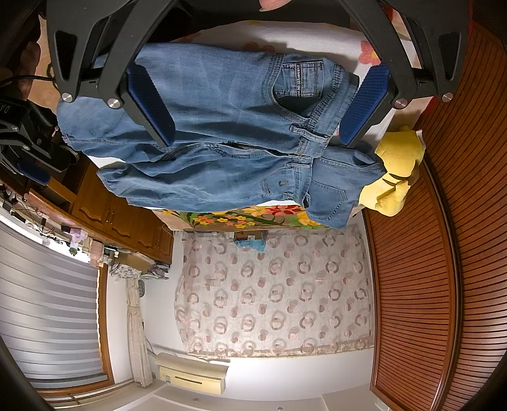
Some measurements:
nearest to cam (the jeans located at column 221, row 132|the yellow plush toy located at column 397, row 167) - The jeans
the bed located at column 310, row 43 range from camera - 178 millimetres
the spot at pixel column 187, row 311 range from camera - 1855 millimetres
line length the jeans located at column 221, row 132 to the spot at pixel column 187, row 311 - 2237 millimetres
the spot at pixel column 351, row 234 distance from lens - 2082 millimetres
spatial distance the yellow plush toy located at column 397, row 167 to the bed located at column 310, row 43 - 484 millimetres
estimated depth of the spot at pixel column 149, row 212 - 1832 millimetres
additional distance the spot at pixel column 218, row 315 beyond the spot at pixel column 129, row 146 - 1517 millimetres
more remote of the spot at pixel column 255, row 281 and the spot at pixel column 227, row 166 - The spot at pixel column 255, row 281
